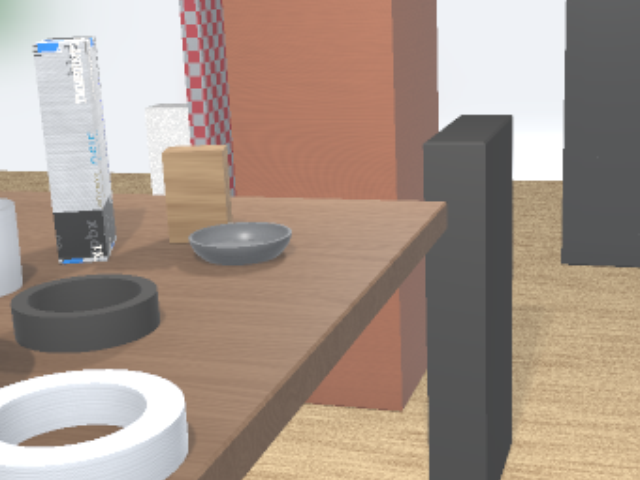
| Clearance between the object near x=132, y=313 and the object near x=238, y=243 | 104 millimeters |
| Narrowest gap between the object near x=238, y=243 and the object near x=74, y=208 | 70 millimeters |
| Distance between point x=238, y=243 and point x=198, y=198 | 56 millimeters |
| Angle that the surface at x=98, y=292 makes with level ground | 90° |
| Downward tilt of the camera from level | 14° |
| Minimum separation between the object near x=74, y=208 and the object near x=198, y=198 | 50 millimeters |
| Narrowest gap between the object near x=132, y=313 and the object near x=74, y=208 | 125 millimeters |
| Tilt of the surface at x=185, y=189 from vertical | 0° |
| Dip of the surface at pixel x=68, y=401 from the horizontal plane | 90° |
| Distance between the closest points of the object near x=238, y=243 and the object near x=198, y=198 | 5 millimeters |
